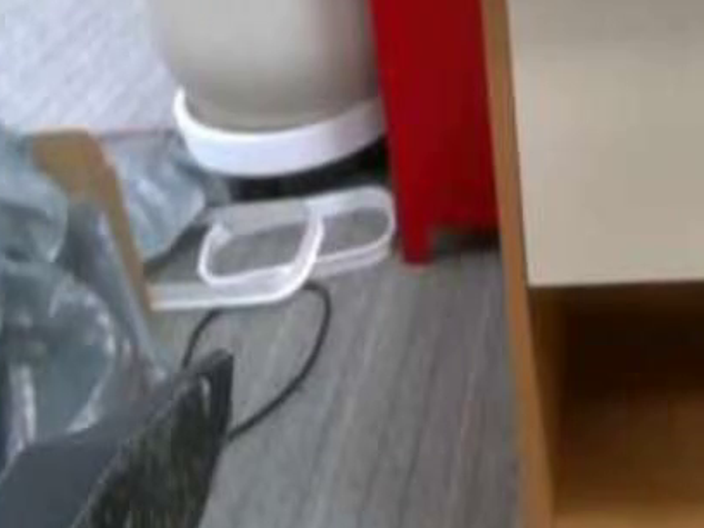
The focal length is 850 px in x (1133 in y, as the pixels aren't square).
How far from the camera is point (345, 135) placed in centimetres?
116.6

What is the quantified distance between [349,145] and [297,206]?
9.3cm

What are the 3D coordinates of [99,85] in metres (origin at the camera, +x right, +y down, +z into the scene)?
(-0.467, -0.250, 1.730)

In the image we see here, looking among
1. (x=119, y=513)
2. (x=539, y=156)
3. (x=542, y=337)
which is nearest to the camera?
(x=119, y=513)

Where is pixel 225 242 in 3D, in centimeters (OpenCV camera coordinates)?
(-16.0, -1.9, 115.7)

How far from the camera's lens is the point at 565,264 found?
457mm

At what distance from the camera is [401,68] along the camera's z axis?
96.4cm

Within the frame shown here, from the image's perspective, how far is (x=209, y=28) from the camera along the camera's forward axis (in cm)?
110.5

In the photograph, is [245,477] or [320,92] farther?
[320,92]

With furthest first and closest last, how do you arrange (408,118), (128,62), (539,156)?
(128,62)
(408,118)
(539,156)

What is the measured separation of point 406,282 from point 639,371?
36.5 centimetres

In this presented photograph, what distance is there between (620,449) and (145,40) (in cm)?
143.4

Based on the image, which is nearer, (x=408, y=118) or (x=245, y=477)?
(x=245, y=477)

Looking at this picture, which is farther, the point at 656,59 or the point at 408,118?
the point at 408,118

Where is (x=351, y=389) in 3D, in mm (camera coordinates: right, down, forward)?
(1, 100, 906)

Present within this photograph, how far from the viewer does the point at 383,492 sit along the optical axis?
2.584 feet

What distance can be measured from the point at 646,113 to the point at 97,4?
1870 mm

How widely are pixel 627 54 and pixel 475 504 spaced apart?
426 millimetres

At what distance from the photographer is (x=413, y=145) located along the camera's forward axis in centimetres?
100.3

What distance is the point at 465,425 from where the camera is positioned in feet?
2.72

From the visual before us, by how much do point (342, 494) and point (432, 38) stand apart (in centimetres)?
38.8

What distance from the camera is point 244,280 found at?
108.9 cm

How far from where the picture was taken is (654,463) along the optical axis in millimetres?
641
